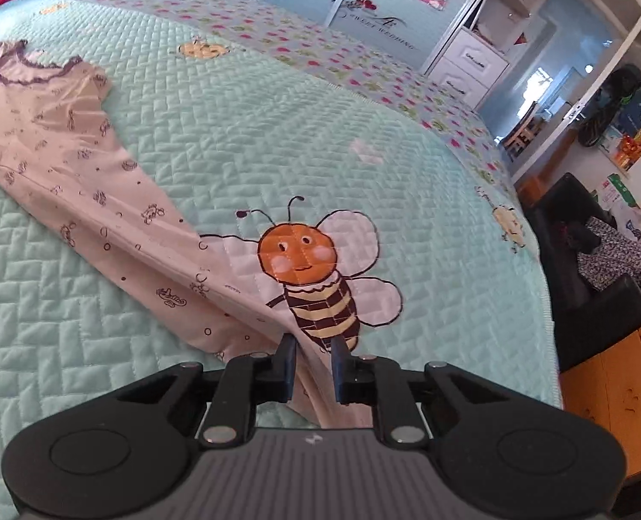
Looking through the camera, the spot at x=407, y=222 is about 0.321 m away.
Looking through the camera, the spot at x=501, y=208 is about 0.450 m away.
Looking through the camera, the spot at x=424, y=179 is about 0.396 m away.
Looking through the camera, the spot at x=433, y=156 is about 0.459 m away.
Looking through the camera, the spot at x=219, y=344 is about 0.149 m away.
